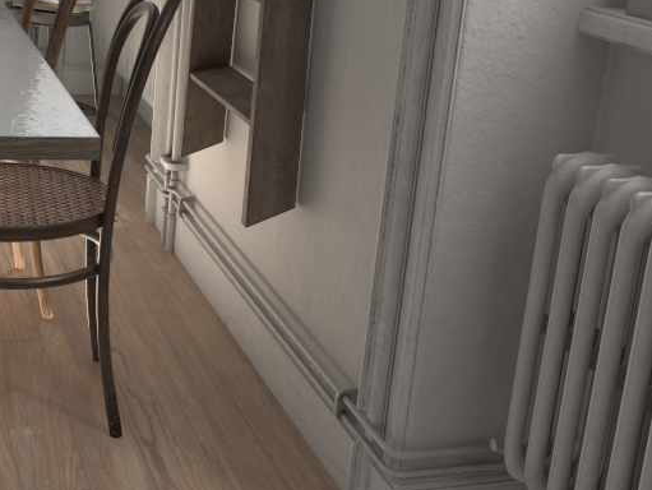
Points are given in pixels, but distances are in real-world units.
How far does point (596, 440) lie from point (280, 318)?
952 millimetres

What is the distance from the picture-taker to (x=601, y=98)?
1851mm

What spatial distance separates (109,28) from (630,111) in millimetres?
3309

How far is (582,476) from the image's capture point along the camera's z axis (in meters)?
1.63

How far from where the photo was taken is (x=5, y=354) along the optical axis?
2556 mm

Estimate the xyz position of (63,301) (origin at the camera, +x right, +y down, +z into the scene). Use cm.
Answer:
(-67, 14, 287)

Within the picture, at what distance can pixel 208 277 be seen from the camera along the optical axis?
297 cm

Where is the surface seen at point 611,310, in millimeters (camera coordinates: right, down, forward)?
(384, 87, 1551)

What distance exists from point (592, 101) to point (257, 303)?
3.30 ft

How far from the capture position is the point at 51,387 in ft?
7.98

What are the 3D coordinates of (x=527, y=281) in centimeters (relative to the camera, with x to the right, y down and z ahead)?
(34, 6, 192)

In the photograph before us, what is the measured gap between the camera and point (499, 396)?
1.98 m

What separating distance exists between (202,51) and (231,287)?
0.59 metres

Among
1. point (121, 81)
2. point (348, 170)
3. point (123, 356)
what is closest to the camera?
point (348, 170)

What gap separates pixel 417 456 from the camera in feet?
6.36

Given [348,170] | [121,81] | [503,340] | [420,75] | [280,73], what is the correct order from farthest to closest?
[121,81] → [280,73] → [348,170] → [503,340] → [420,75]

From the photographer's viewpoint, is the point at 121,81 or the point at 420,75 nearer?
the point at 420,75

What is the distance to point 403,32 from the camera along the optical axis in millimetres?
1804

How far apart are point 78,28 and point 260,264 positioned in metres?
2.85

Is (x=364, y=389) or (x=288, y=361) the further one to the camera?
(x=288, y=361)

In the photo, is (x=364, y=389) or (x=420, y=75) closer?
(x=420, y=75)

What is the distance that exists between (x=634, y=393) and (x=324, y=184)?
899 mm

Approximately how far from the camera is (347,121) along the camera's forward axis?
2.14 metres
